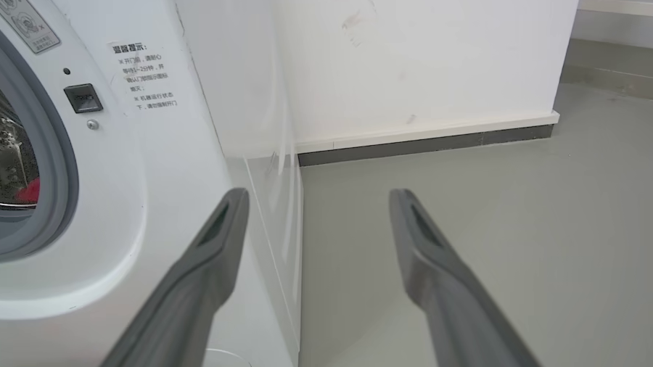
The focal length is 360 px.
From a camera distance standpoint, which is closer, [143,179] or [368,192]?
[143,179]

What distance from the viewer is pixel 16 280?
39.9 centimetres

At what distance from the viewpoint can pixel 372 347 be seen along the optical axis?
0.574 m

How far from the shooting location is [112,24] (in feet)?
0.721

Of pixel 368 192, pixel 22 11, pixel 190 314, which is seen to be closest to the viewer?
pixel 190 314

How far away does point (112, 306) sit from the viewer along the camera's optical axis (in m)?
0.396

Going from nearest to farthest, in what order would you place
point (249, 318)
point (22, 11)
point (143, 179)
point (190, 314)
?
point (190, 314), point (22, 11), point (143, 179), point (249, 318)

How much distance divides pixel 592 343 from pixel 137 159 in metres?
0.650

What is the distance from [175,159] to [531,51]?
84.1cm

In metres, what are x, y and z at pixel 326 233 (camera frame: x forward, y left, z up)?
(0.794, 0.000, -0.109)

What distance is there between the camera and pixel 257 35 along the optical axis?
19.77 inches

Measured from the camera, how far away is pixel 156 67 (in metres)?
0.236

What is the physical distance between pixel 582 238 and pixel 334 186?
0.529 meters

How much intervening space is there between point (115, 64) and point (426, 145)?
2.782 feet

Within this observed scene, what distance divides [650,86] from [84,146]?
4.705 ft

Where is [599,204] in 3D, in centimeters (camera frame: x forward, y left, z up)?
(75.3, -56.3, -4.4)

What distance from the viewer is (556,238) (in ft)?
2.294

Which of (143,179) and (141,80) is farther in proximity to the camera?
(143,179)

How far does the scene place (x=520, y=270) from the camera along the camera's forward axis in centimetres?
65.2

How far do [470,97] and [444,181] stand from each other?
21.7 centimetres

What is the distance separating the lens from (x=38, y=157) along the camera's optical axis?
0.296 meters

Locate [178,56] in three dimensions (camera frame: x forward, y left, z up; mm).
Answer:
(233, 98, 85)

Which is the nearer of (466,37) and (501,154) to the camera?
(466,37)
